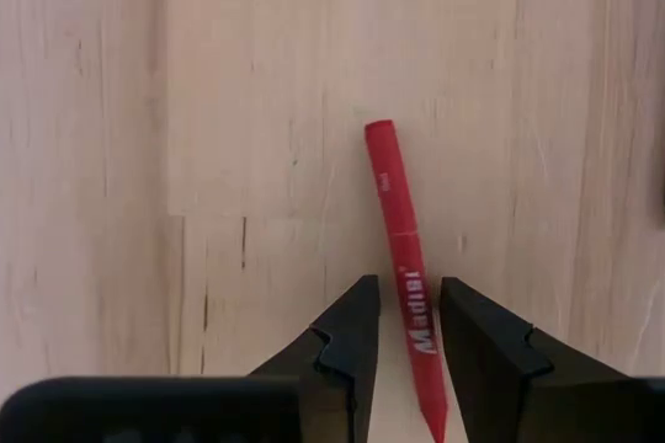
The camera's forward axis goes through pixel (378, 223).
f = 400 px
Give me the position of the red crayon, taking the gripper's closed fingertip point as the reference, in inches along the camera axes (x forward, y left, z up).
(-0.5, 0.2, 0.4)
